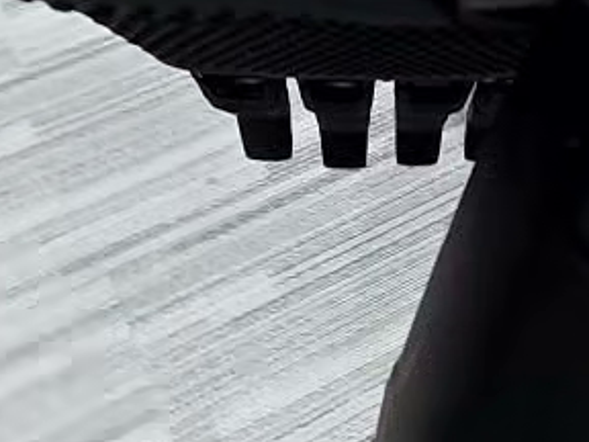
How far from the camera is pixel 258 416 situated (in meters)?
0.609

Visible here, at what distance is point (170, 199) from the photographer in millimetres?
752

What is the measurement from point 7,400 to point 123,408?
11.6 cm

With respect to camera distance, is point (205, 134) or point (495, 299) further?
point (205, 134)

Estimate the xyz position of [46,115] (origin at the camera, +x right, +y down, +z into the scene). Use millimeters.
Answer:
(-305, -130, 844)

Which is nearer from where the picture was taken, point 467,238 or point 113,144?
point 467,238

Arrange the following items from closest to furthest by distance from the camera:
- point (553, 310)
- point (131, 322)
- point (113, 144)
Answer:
point (553, 310), point (131, 322), point (113, 144)

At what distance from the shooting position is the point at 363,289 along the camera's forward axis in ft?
2.161

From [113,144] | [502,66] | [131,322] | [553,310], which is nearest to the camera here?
[553,310]

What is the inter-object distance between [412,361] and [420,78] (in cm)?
3.9

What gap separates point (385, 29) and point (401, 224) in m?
0.636

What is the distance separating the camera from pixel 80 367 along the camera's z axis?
0.665 meters

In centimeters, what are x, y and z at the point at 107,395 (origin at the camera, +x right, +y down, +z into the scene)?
(-18.0, 17.4, 64.5)

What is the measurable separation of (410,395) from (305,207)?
65.3 cm

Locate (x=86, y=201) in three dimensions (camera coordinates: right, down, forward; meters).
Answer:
(-0.235, -0.021, 0.768)

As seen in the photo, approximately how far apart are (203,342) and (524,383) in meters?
0.623

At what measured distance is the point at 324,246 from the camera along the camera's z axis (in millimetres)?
691

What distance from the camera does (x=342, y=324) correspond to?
2.109ft

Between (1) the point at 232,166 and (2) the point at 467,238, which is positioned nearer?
(2) the point at 467,238

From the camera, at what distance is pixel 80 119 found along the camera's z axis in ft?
2.737

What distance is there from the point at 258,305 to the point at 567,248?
62.9 cm

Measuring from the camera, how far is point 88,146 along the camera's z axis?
80.9 centimetres

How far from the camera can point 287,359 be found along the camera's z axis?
0.634 metres
